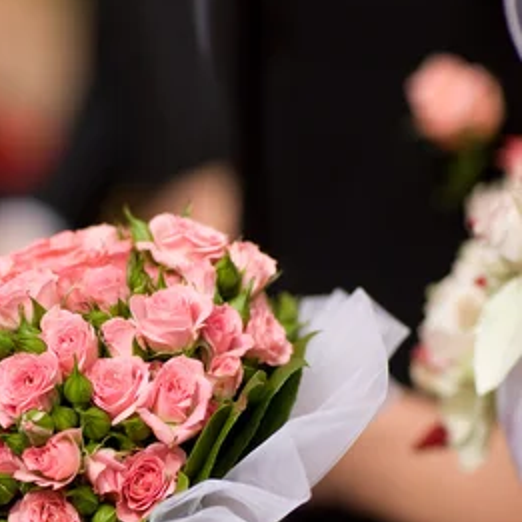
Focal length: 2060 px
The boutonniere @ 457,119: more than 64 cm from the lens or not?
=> Yes.
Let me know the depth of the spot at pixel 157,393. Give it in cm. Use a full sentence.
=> In camera coordinates, the spot at pixel 157,393 has a depth of 67.3 cm.
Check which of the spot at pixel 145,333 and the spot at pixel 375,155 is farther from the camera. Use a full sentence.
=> Checking the spot at pixel 145,333 against the spot at pixel 375,155, the farther from the camera turns out to be the spot at pixel 375,155.
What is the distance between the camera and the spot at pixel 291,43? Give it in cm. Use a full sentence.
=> Measured from the camera, the spot at pixel 291,43 is 114.7 cm away.
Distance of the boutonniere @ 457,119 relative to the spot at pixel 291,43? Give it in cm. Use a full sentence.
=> The vector from the spot at pixel 291,43 to the boutonniere @ 457,119 has a length of 16.6 cm.
